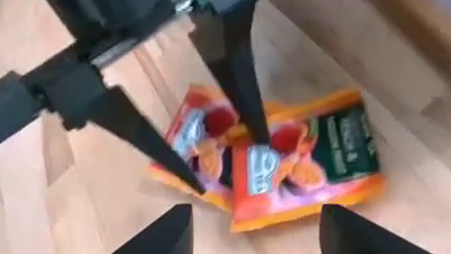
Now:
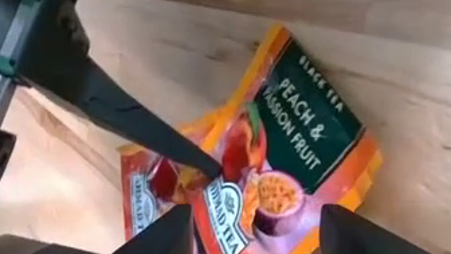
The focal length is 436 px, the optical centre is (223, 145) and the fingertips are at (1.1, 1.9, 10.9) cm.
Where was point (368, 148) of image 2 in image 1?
[375, 181]
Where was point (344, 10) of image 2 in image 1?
[400, 106]
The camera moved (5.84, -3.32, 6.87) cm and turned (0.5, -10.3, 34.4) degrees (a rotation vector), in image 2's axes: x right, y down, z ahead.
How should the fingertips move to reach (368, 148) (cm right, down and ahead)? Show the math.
In image 1: (375, 181)
Lens distortion: small
Corrected for the turn = (375, 181) rotated by (-0.5, 10.3, -34.4) degrees = (459, 64)
Shift in x = 459 - 368 = 91 px
Pixels from centre = 459 - 223 = 236 px
Depth = (focal length * move right - pixels from centre * move ahead) / shift = (436 * 5.84 - 236 * 6.87) / 91 = (2546.24 - 1621.32) / 91 = 924.92 / 91 = 10.2 cm
Right of the camera = (x - centre x) * depth / focal length = (368 - 223) * 10.2 / 436 = 3.4 cm
Down from the camera = (y - centre y) * depth / focal length = (148 - 145) * 10.2 / 436 = 0.1 cm
Offset = (right, down, depth) - fingertips = (3.4, 0.1, 10.2) - (1.1, 1.9, 10.9) = (2.3, -1.8, -0.7) cm
Between the fingers? no
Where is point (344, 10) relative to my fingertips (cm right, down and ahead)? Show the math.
In image 1: (400, 106)
Lens distortion: small
Corrected for the turn = (400, 106) rotated by (-0.5, 10.3, -34.4) degrees = (435, -19)
Shift in x = 435 - 344 = 91 px
Pixels from centre = 435 - 223 = 212 px
Depth = (focal length * move right - pixels from centre * move ahead) / shift = (436 * 5.84 - 212 * 6.87) / 91 = (2546.24 - 1456.44) / 91 = 1089.8 / 91 = 12.0 cm
Right of the camera = (x - centre x) * depth / focal length = (344 - 223) * 12.0 / 436 = 3.3 cm
Down from the camera = (y - centre y) * depth / focal length = (10 - 145) * 12.0 / 436 = -3.7 cm
Offset = (right, down, depth) - fingertips = (3.3, -3.7, 12.0) - (1.1, 1.9, 10.9) = (2.2, -5.6, 1.1) cm
Between the fingers? no
